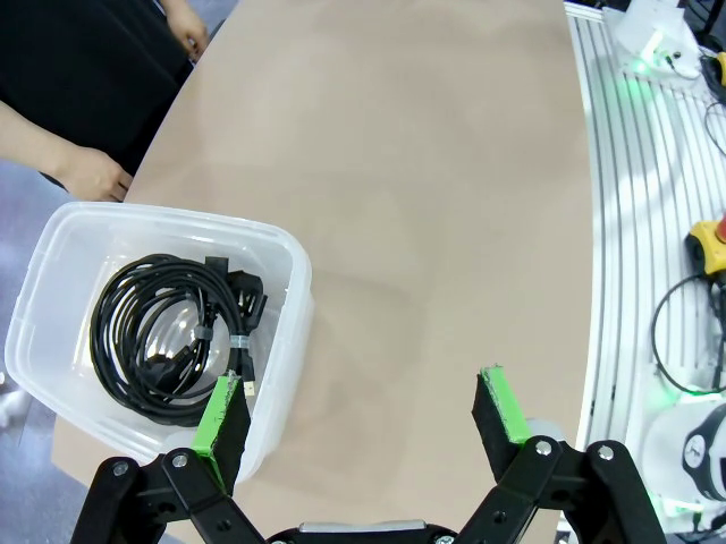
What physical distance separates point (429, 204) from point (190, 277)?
0.259 m

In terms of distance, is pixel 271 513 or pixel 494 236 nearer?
pixel 271 513

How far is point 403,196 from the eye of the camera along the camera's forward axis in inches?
17.43

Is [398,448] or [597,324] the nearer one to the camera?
[398,448]

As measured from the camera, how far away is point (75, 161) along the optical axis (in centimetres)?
52.6

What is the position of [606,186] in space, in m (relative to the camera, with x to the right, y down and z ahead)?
(0.392, -0.149, 0.570)

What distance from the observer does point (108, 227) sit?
1.276 feet

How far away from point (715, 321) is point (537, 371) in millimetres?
400

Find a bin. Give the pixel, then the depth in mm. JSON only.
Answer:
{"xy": [289, 329], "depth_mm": 293}

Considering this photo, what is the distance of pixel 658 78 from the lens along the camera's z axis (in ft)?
2.028

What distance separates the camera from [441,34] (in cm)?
52.8

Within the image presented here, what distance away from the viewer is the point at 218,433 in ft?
0.342

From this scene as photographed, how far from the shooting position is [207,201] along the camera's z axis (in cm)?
48.0

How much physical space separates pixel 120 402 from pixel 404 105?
0.474 meters

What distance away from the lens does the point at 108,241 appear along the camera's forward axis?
16.67 inches

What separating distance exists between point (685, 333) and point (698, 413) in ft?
0.420

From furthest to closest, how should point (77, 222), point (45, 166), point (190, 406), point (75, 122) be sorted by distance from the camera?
point (75, 122) > point (45, 166) > point (77, 222) > point (190, 406)

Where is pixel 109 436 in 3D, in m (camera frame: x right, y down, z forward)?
(-0.205, 0.128, 0.272)
